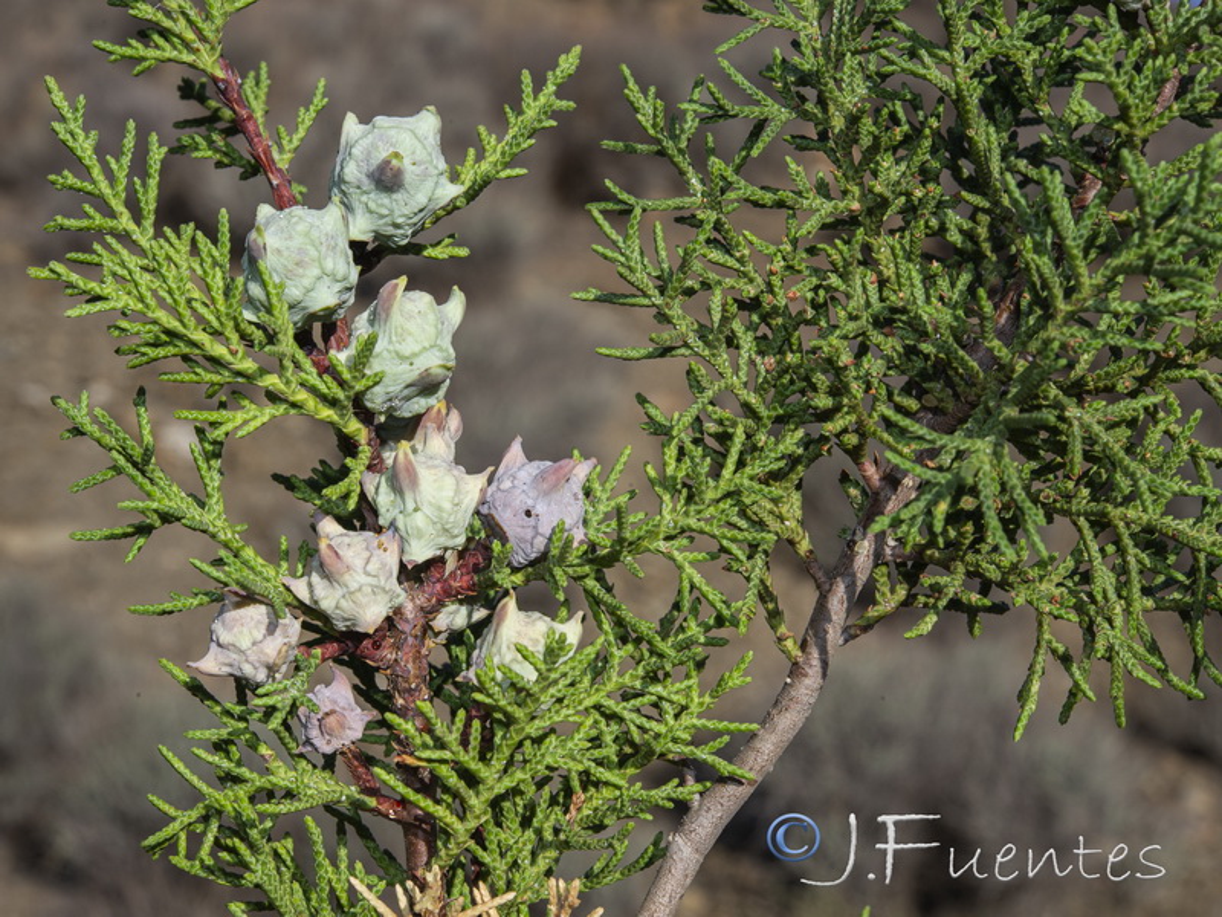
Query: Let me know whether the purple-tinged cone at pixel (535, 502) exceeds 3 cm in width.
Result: No.
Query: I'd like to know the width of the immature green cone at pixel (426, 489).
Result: 1.6 cm.
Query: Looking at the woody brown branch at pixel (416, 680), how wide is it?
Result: 0.6 cm.
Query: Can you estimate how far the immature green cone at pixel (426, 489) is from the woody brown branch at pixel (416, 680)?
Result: 3.1 cm.
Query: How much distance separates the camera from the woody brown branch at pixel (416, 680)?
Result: 24.3 cm.
